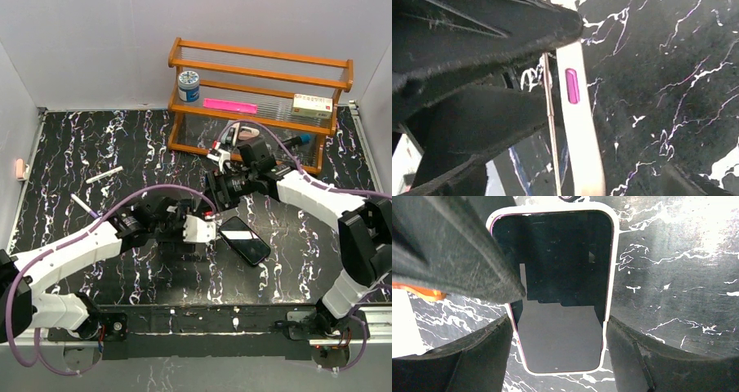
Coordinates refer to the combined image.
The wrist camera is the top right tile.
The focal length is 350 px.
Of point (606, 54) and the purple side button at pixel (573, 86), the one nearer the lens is the purple side button at pixel (573, 86).
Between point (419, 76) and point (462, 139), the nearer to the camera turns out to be point (419, 76).
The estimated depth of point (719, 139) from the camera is 23.3cm.
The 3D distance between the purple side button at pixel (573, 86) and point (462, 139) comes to 9.7cm.
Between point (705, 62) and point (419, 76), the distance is 18.8cm.
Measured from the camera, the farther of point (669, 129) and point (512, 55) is point (669, 129).
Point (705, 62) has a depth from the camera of 24.1cm.
